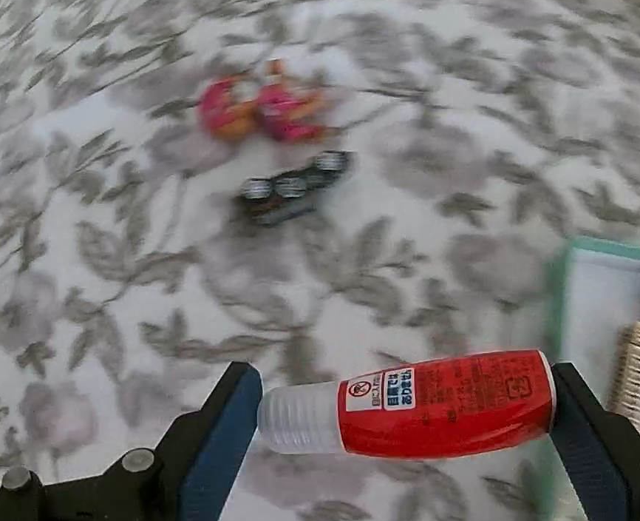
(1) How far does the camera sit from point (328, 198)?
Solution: about 11 inches
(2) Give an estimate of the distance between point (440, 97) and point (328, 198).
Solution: about 4 inches
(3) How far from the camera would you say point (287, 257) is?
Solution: about 10 inches
